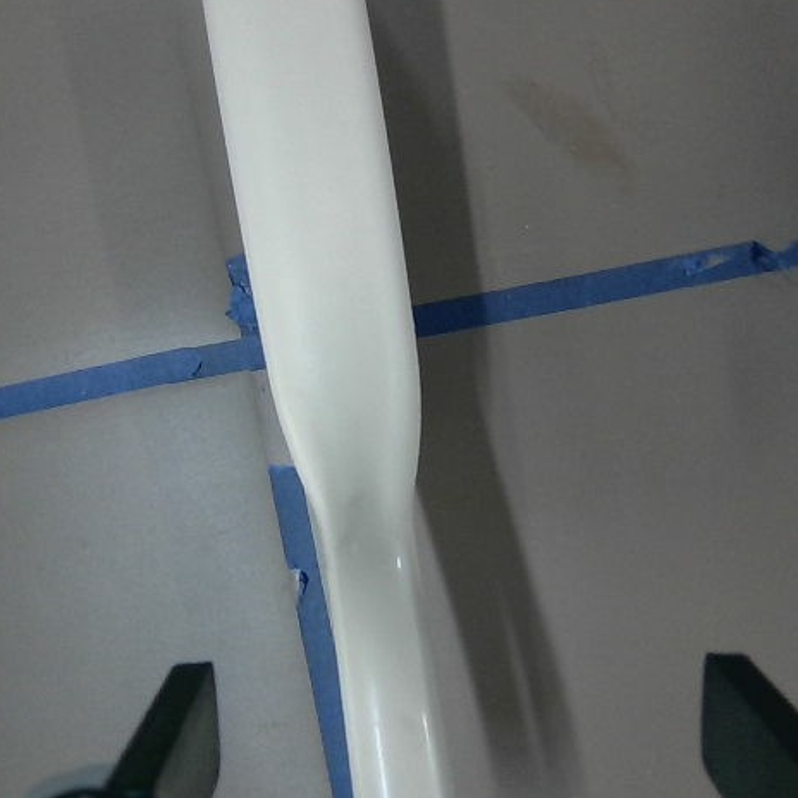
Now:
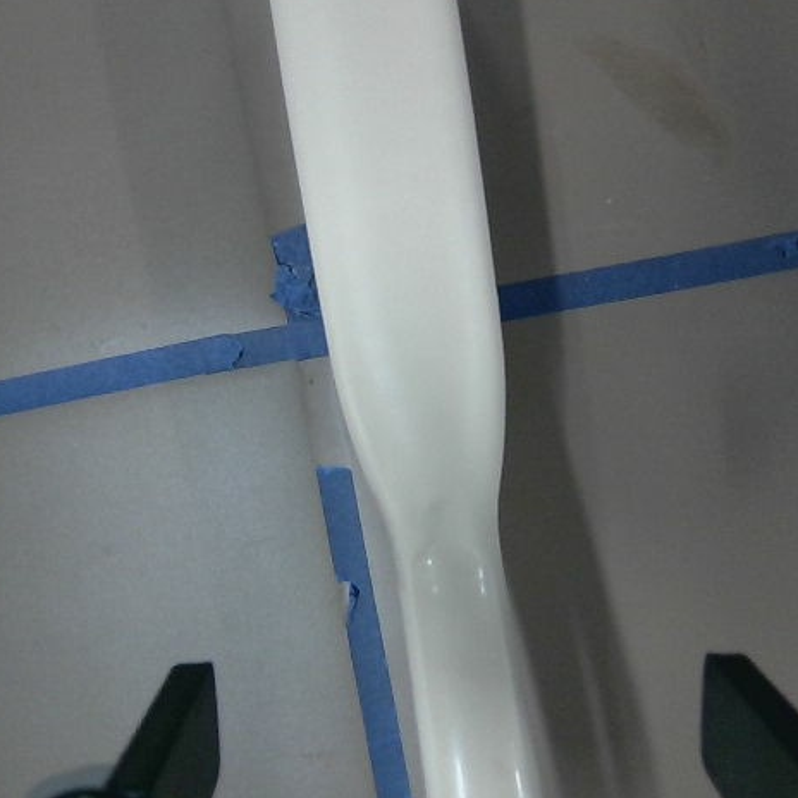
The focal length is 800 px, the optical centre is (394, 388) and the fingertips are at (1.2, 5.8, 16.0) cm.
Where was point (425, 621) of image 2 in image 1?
[347, 602]
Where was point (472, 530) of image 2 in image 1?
[389, 520]
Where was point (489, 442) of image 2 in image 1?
[405, 443]
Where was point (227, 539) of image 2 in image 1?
[189, 531]
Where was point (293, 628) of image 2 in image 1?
[249, 611]
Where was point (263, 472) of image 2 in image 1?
[221, 471]
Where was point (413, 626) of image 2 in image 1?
[337, 607]
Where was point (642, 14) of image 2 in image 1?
[556, 59]
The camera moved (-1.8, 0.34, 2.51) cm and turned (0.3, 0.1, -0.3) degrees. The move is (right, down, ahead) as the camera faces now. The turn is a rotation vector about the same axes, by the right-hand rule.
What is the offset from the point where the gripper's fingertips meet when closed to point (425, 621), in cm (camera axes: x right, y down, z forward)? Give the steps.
Same point in image 1: (347, 602)
Lens distortion: small
Without the rotation = (347, 602) rotated by (-0.3, -0.1, 0.3) degrees = (344, 606)
Shift in x = 344 - 425 = -81 px
Pixels from centre = 344 - 394 = -50 px
Depth = (focal length * move right - pixels from centre * move ahead) / shift = (800 * (-1.8) - (-50) * 2.51) / (-81) = (-1440 - (-125.5)) / (-81) = -1314.5 / (-81) = 16.2 cm
Right of the camera = (x - centre x) * depth / focal length = (425 - 394) * 16.2 / 800 = 0.6 cm
Down from the camera = (y - centre y) * depth / focal length = (621 - 388) * 16.2 / 800 = 4.7 cm
From the fingertips = (right, down, depth) - fingertips = (0.6, 4.7, 16.2) - (1.2, 5.8, 16.0) = (-0.6, -1.1, 0.2) cm
Between the fingers? yes
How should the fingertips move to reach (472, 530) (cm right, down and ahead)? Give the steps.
Same point in image 1: (389, 520)
Lens distortion: small
Without the rotation = (389, 520) rotated by (-0.3, -0.1, 0.3) degrees = (387, 524)
Shift in x = 387 - 472 = -85 px
Pixels from centre = 387 - 394 = -7 px
Depth = (focal length * move right - pixels from centre * move ahead) / shift = (800 * (-1.8) - (-7) * 2.51) / (-85) = (-1440 - (-17.57)) / (-85) = -1422.43 / (-85) = 16.7 cm
Right of the camera = (x - centre x) * depth / focal length = (472 - 394) * 16.7 / 800 = 1.6 cm
Down from the camera = (y - centre y) * depth / focal length = (530 - 388) * 16.7 / 800 = 3.0 cm
From the fingertips = (right, down, depth) - fingertips = (1.6, 3.0, 16.7) - (1.2, 5.8, 16.0) = (0.4, -2.8, 0.7) cm
Between the fingers? no
